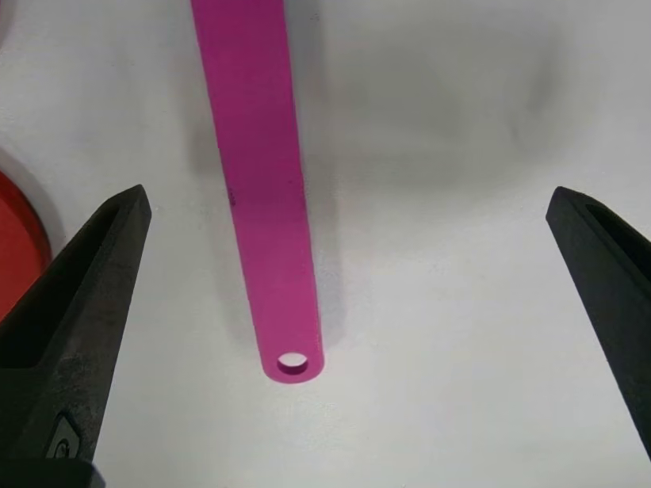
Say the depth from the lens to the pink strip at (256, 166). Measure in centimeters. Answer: 12.7 cm
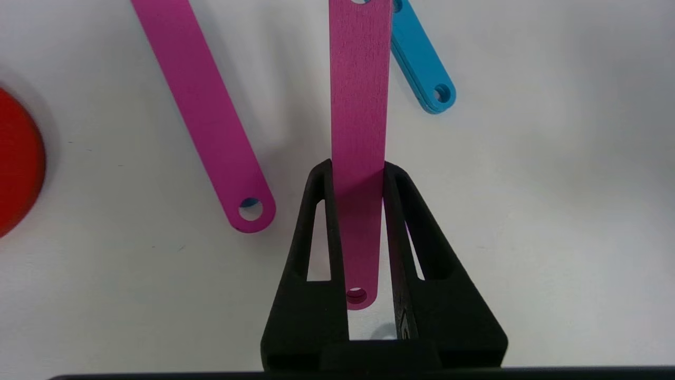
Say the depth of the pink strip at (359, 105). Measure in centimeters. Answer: 10.5 cm
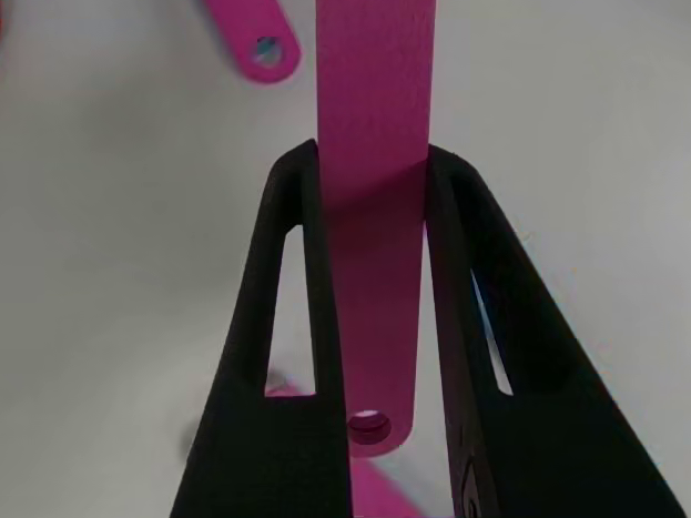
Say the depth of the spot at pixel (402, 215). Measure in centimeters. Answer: 12.1 cm
